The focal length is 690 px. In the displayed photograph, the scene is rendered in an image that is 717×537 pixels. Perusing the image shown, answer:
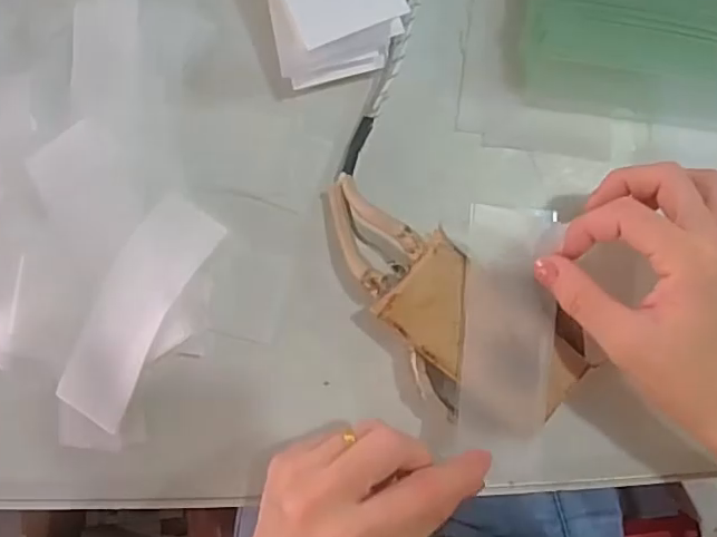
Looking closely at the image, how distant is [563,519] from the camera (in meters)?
0.48

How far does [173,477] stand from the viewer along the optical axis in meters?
0.37

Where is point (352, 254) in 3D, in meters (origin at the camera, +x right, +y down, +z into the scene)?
(-0.003, -0.007, 0.350)

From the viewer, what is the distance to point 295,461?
305 millimetres

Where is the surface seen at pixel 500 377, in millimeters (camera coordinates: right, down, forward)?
(69, 53, 326)

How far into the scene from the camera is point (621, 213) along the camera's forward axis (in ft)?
0.96

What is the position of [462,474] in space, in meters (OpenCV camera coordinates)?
(0.047, 0.093, 0.298)

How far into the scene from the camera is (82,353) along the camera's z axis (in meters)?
0.36

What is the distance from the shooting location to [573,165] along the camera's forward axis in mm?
371

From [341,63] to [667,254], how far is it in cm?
19.6

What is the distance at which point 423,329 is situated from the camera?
333 mm

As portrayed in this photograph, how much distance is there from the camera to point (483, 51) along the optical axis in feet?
1.22

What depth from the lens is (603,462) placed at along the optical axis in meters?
0.36
